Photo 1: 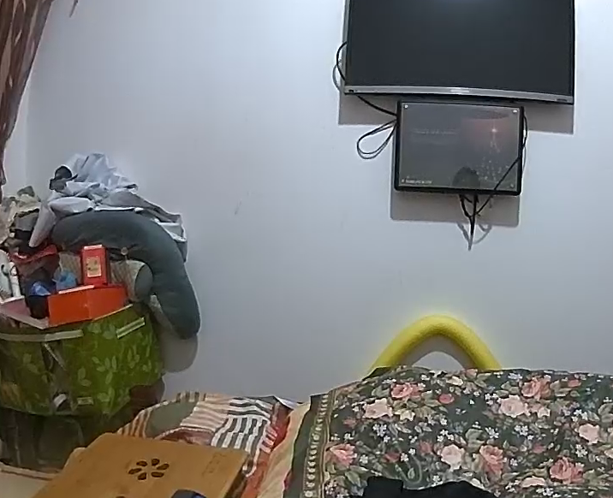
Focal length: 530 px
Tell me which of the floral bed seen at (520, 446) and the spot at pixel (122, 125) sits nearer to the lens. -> the floral bed seen at (520, 446)
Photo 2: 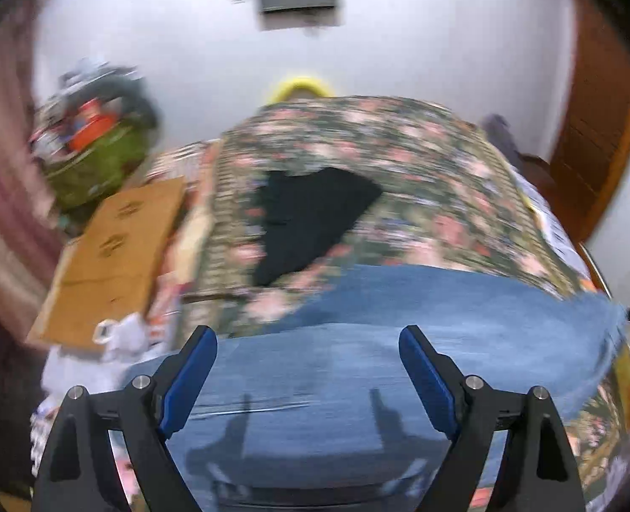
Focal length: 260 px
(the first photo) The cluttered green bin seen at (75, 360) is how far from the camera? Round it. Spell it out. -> five feet
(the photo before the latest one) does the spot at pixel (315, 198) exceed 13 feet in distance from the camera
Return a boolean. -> false
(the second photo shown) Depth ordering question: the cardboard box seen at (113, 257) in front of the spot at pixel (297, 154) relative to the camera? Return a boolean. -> true
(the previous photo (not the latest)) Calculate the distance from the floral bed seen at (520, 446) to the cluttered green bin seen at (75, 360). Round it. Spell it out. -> four feet
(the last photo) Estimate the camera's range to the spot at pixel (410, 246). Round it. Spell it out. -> one foot
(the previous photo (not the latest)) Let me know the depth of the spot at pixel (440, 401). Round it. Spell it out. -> three feet
